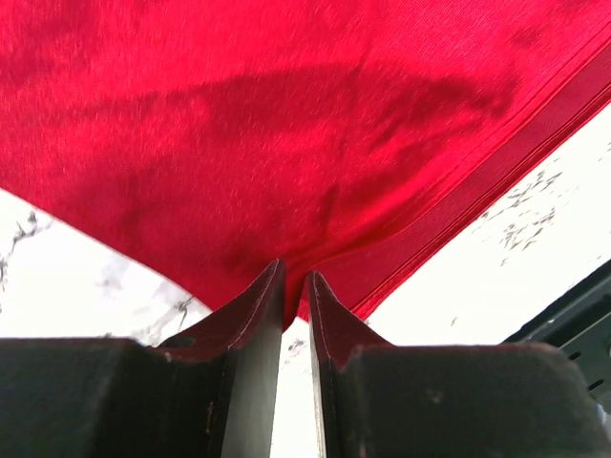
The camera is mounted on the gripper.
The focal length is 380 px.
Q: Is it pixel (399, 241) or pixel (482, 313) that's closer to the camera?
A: pixel (399, 241)
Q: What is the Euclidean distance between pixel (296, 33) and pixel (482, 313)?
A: around 17 centimeters
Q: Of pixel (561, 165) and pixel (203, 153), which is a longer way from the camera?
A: pixel (561, 165)
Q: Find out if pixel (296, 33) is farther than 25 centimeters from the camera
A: no
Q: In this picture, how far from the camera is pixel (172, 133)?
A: around 13 centimeters
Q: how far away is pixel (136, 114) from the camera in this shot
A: around 13 centimeters
